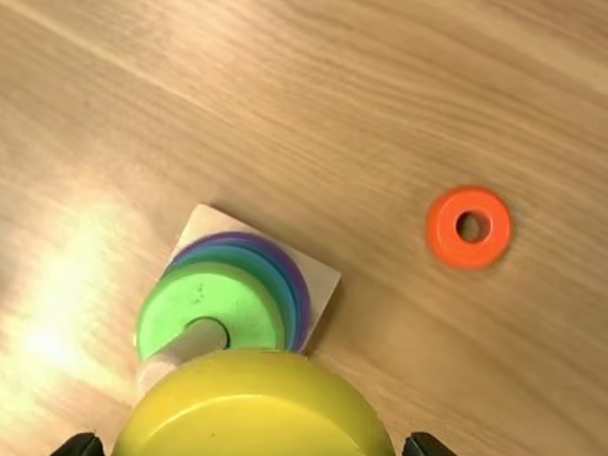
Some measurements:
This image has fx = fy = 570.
In this picture, how far from the camera is the spot at 219,141? -> ~0.314m
Can you measure the spot at 425,128 to the spot at 553,227? -> ~0.087m
What's the distance from my viewpoint to the spot at 334,414? -> ~0.086m
Looking at this photo, what's the depth of the spot at 174,44? -> ~0.316m
Please tell me the depth of the spot at 179,250 as seen from the camera. -> ~0.292m
